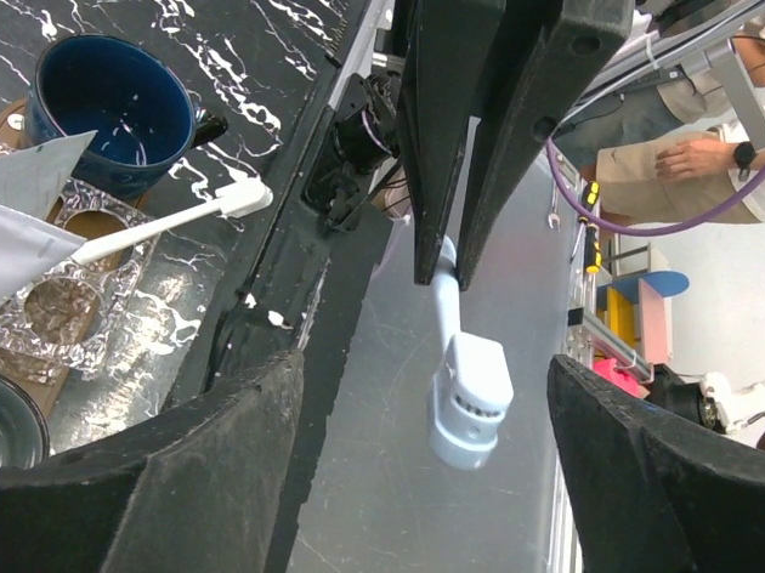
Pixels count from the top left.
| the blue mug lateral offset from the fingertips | left by 22.4 centimeters |
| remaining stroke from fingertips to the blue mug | 25.9 centimeters |
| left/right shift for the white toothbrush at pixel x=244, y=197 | left by 10.5 centimeters |
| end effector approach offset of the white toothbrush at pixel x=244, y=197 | 15.5 centimeters |
